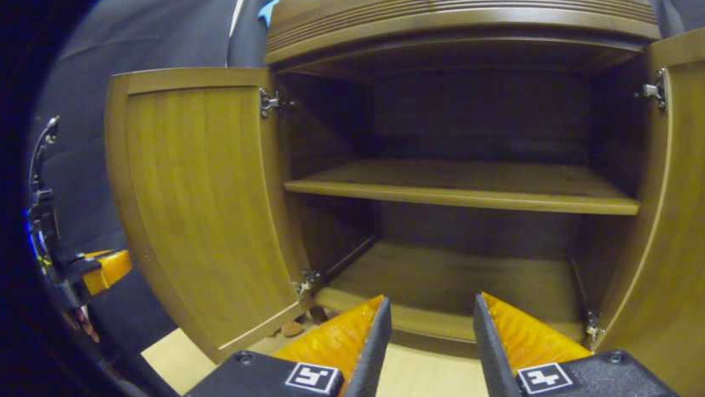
At which pixel can you see a brown wooden shoe cabinet, and how far away, in centimetres? If it isn't there, say "skip".
<463, 15>, 22 centimeters

Which of point <235, 127> and point <392, 224> is at the front, depth-wise?
point <235, 127>

Is a bare shelf in the frame? (Y/N)
Y

